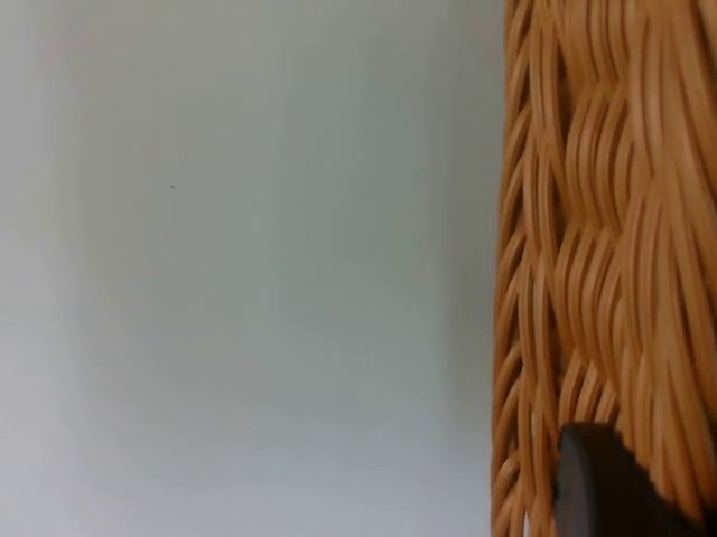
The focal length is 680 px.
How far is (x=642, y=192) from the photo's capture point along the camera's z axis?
0.103 m

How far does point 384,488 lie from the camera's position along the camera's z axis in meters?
0.315

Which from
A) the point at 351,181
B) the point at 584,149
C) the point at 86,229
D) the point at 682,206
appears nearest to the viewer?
the point at 682,206

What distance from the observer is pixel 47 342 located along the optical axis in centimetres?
25.8

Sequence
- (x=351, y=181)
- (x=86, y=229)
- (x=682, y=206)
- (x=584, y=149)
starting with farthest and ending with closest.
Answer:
1. (x=351, y=181)
2. (x=86, y=229)
3. (x=584, y=149)
4. (x=682, y=206)

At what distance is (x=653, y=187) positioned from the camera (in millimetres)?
100

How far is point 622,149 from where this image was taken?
11.9cm

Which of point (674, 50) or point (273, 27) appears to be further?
point (273, 27)

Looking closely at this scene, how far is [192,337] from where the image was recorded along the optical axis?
27.8 centimetres

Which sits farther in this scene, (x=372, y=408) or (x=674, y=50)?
(x=372, y=408)

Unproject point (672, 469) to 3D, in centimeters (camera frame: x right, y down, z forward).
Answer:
(4.2, 2.6, 9.4)

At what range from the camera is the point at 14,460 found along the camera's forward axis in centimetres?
25.5

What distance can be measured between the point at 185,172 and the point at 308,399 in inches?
4.28

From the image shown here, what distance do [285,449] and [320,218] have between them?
0.100 m

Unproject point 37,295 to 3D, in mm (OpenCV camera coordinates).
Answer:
(-120, 6, 256)

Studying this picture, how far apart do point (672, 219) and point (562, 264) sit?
0.044 metres

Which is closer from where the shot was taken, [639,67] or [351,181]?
[639,67]

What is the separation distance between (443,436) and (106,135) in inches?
7.75

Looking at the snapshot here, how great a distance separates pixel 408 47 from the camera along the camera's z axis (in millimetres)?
309

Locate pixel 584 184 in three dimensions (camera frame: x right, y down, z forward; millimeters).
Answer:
(42, -19, 132)

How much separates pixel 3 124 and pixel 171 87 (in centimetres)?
6.2

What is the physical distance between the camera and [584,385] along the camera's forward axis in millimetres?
134

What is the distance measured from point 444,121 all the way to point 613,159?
0.201 meters
